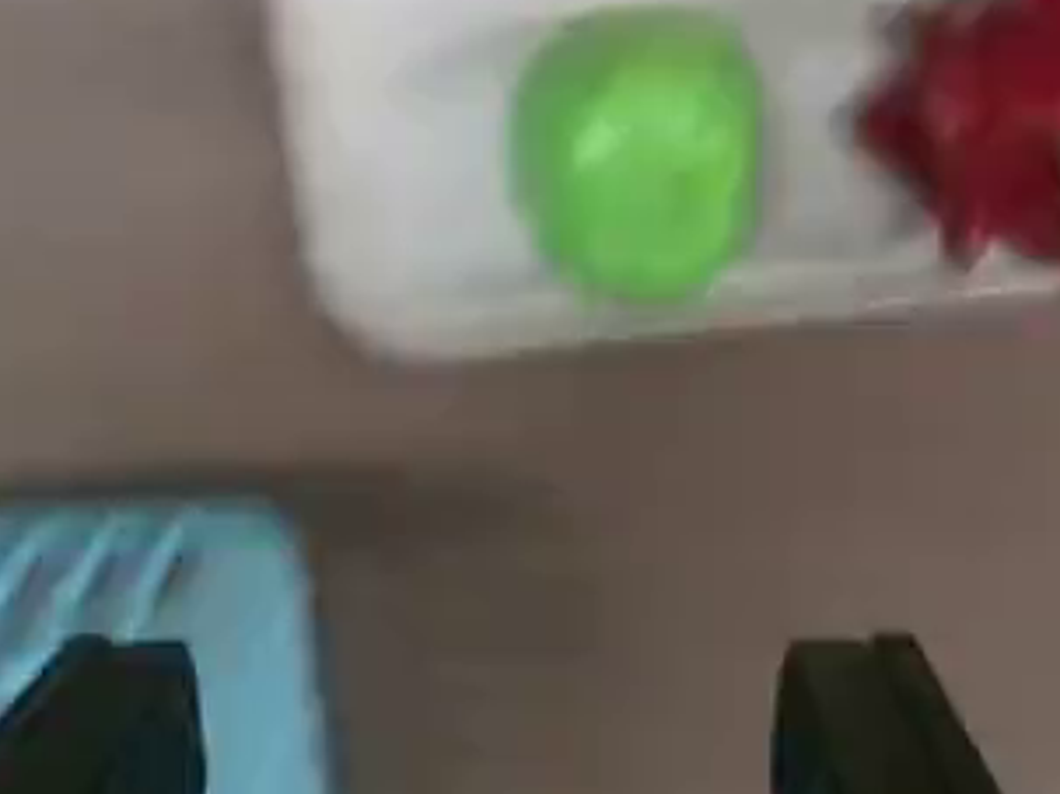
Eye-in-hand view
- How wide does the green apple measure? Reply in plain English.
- Side to side, the width of the green apple is about 60 mm.
